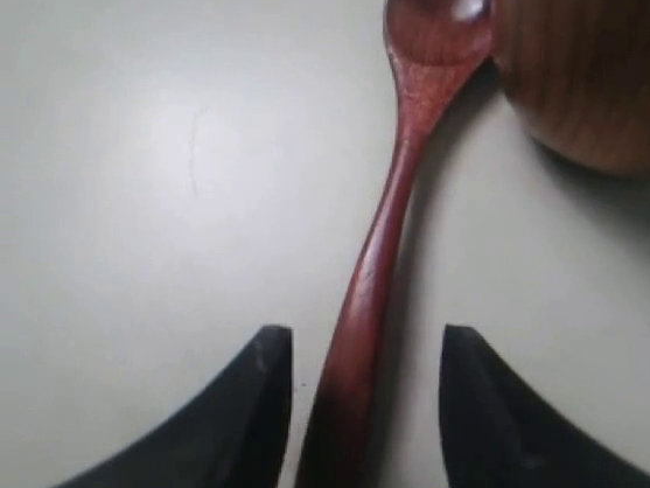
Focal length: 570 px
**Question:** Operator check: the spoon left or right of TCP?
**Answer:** right

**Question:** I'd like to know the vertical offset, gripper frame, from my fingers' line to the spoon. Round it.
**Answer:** 7 centimeters up

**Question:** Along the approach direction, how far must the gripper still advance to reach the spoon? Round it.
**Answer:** 8 centimeters

